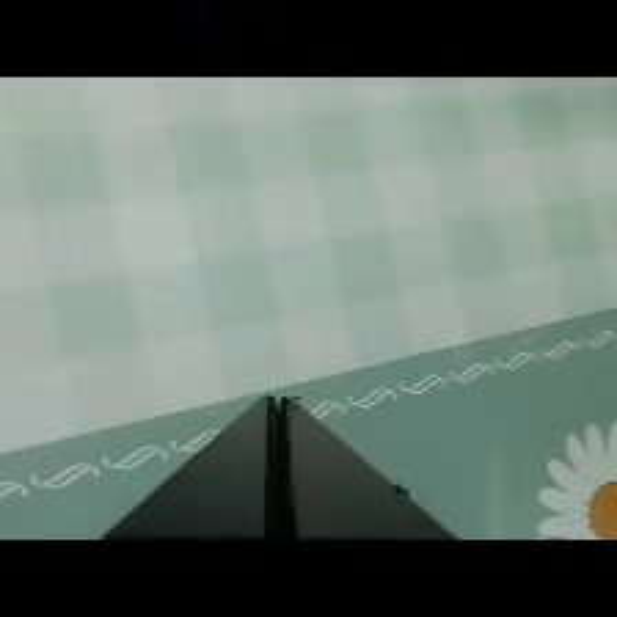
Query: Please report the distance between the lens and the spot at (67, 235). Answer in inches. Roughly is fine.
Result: 14 inches
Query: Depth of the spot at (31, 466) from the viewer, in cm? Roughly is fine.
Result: 33 centimetres
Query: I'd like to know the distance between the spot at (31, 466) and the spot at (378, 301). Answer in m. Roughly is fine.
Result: 0.21 metres
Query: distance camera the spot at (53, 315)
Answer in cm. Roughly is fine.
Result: 34 centimetres
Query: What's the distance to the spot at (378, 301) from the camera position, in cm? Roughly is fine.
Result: 40 centimetres
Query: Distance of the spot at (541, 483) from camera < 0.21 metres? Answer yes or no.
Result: No
